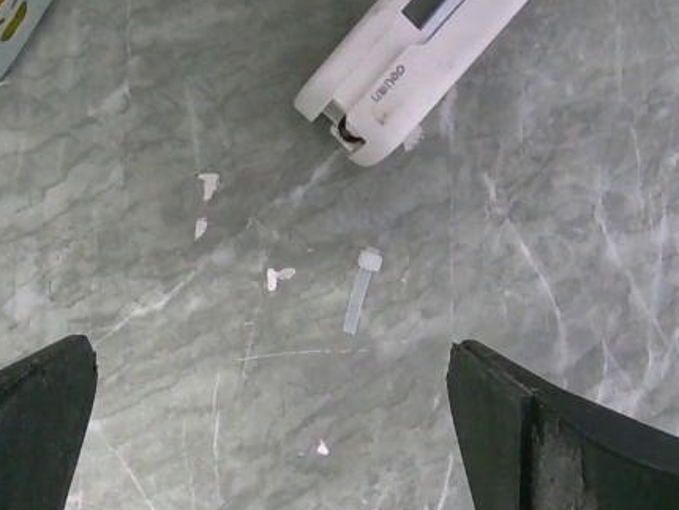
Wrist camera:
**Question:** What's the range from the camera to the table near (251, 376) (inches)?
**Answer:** 8.9

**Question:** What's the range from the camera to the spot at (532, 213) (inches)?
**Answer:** 9.8

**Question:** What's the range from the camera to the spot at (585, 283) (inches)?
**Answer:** 10.0

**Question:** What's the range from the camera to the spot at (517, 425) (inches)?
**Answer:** 4.1

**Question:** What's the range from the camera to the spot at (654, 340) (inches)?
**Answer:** 10.2

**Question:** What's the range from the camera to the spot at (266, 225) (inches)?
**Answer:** 8.9

